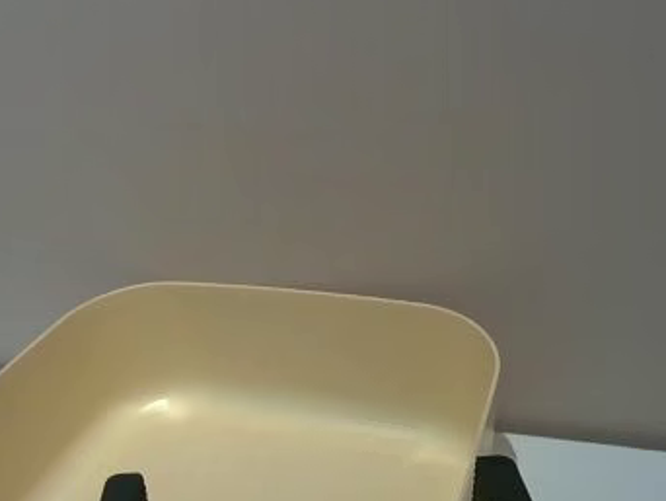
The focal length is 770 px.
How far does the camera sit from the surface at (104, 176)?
16.2 inches from the camera.
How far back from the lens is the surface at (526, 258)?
Around 14.3 inches.
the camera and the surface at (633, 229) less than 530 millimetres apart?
yes
